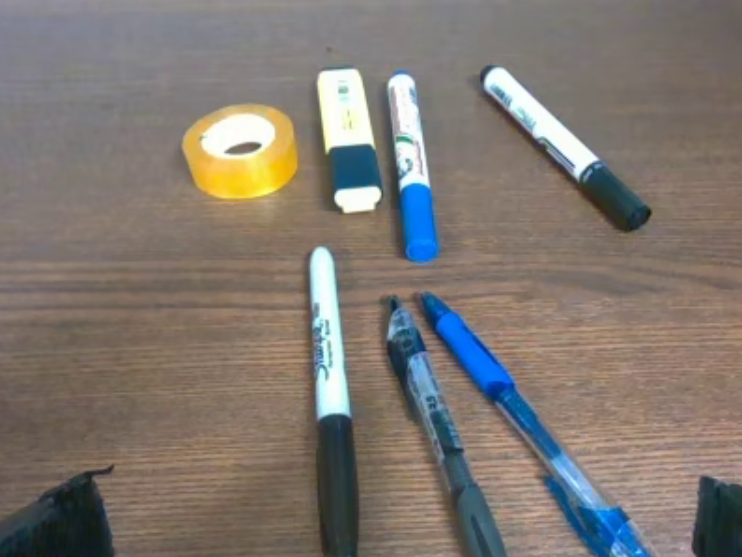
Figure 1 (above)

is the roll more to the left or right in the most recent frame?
left

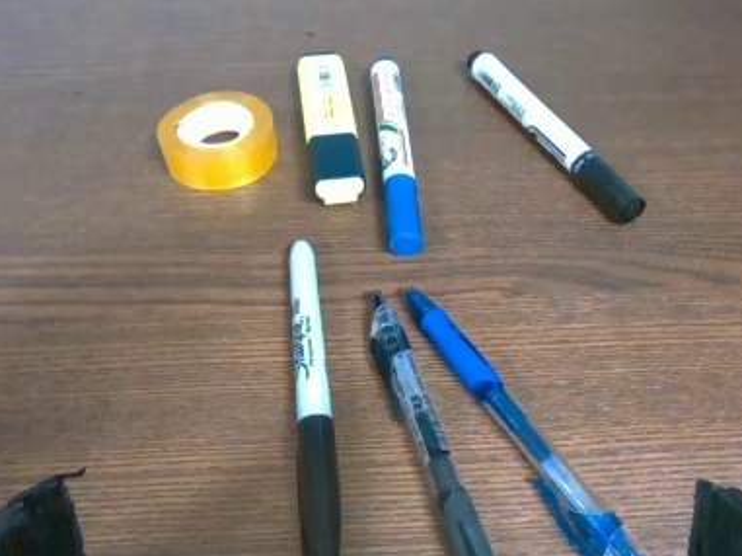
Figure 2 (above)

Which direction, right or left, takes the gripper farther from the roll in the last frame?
right

